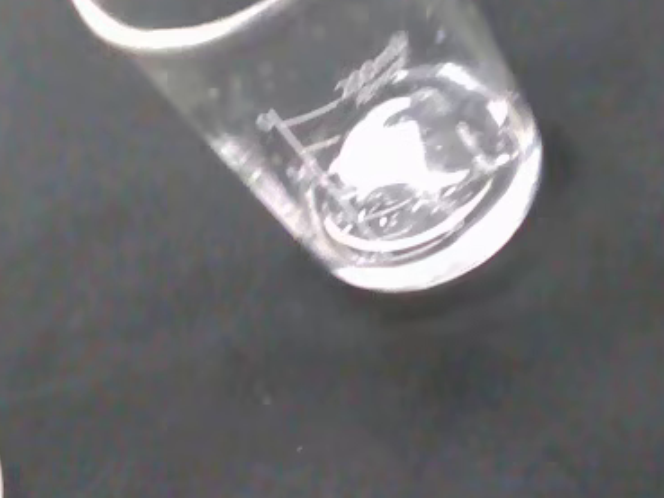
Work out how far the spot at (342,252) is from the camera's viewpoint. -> It's about 9.6in away.
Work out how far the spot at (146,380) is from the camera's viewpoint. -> It's about 10.9in away.
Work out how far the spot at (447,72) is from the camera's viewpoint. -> It's about 8.3in away.
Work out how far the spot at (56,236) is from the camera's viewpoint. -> It's about 12.7in away.
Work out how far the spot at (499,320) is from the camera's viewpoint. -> It's about 9.5in away.
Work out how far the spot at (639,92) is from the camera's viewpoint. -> It's about 10.1in away.
